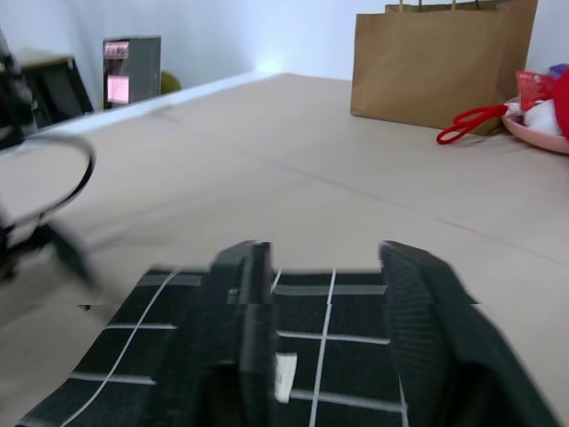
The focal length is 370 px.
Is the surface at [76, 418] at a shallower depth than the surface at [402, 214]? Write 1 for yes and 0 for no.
1
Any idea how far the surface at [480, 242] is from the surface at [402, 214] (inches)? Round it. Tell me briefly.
Estimated: 3 inches.
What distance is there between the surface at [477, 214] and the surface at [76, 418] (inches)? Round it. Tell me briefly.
13 inches
